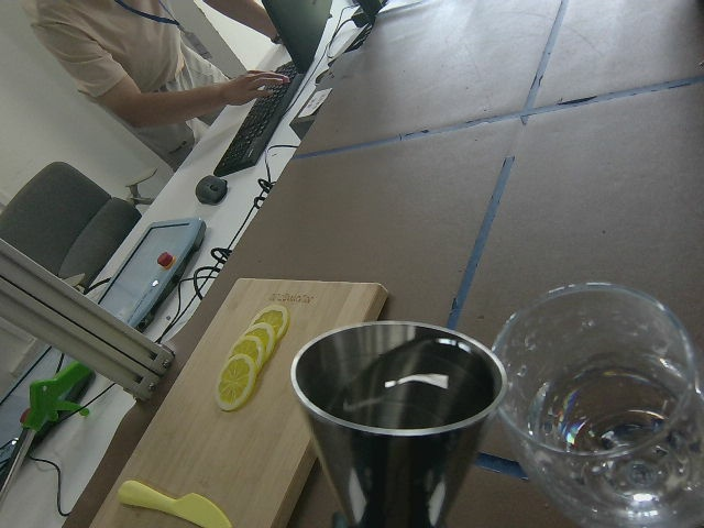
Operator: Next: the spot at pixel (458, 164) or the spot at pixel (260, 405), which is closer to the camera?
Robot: the spot at pixel (260, 405)
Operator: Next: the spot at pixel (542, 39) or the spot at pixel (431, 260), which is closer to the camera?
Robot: the spot at pixel (431, 260)
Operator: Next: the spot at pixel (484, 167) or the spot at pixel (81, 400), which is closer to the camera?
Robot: the spot at pixel (484, 167)
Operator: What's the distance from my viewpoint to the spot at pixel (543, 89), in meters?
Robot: about 0.594 metres
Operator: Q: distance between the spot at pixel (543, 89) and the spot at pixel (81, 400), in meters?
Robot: about 0.918 metres
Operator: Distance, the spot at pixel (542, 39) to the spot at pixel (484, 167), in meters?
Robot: about 0.233 metres
